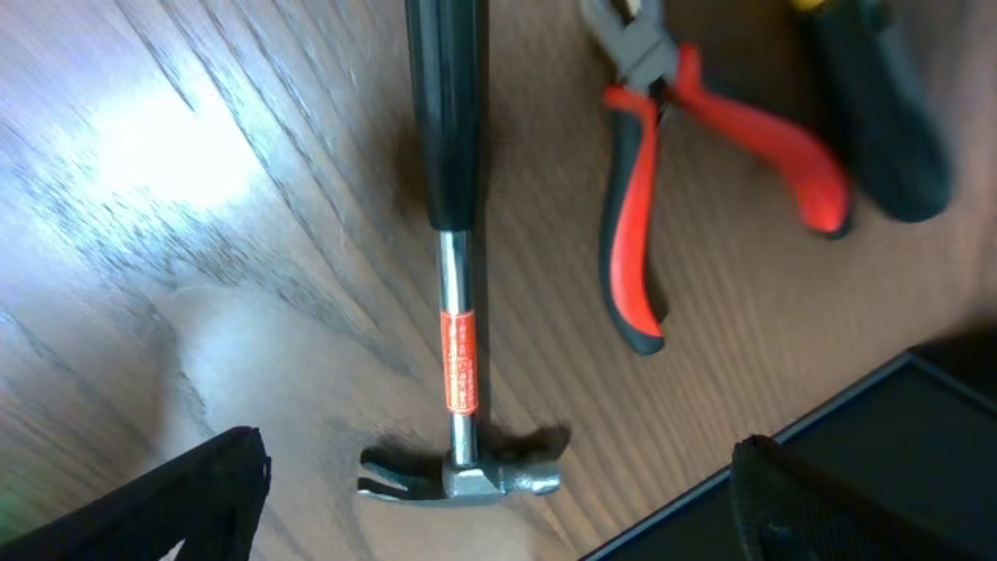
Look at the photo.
| jaw alignment to the hammer located at x=469, y=480 (mm) | 10 left, then 59 down |
| tool-frame planar end effector move to the red-handled pliers located at x=656, y=64 (mm) | 39 right, then 65 up |
| the screwdriver located at x=888, y=145 from gripper fingertips (mm) | 135 |
